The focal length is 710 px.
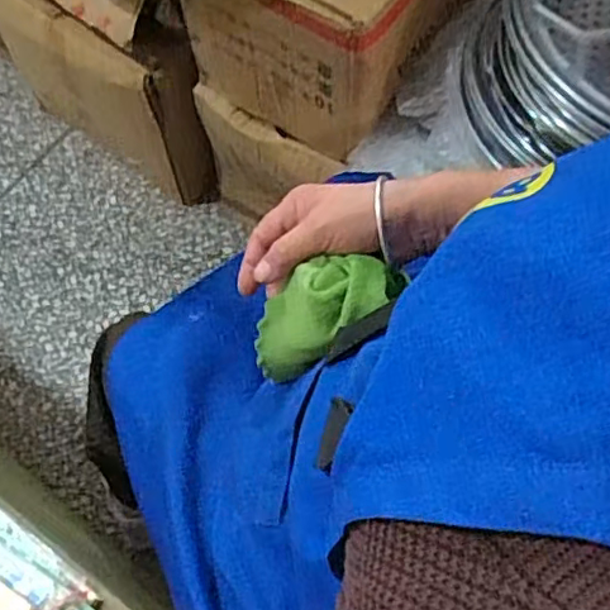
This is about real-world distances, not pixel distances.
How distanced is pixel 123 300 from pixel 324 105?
0.516 meters

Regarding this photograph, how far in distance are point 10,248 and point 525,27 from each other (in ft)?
3.047

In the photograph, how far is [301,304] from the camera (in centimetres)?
45.8

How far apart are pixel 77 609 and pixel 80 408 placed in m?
0.672

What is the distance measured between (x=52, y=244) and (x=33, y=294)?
3.89 inches

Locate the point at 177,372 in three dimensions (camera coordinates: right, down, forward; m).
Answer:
(-0.114, 0.062, 0.633)

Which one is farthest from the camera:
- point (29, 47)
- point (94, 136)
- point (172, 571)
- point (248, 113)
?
point (94, 136)

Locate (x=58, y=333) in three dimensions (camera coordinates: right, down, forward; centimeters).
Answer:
(-41.5, 5.0, 119.1)

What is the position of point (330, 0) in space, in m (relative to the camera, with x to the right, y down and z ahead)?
(0.027, -0.323, 0.795)

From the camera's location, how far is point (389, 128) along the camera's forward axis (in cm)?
87.8

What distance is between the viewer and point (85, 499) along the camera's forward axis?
1.062m

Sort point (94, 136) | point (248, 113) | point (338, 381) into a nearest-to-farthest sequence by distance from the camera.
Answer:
1. point (338, 381)
2. point (248, 113)
3. point (94, 136)

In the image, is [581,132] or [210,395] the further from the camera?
[581,132]

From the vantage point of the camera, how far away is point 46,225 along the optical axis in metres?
1.281

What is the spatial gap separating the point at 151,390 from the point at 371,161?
445mm

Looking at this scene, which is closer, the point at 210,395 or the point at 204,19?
the point at 210,395

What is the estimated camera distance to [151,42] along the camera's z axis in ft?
3.295

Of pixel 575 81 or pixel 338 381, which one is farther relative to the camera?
pixel 575 81

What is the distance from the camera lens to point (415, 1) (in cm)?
82.2

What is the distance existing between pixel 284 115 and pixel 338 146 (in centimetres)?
8.8

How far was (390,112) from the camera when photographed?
867 mm

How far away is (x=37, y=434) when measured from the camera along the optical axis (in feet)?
3.634

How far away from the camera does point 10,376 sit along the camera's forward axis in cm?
114.7
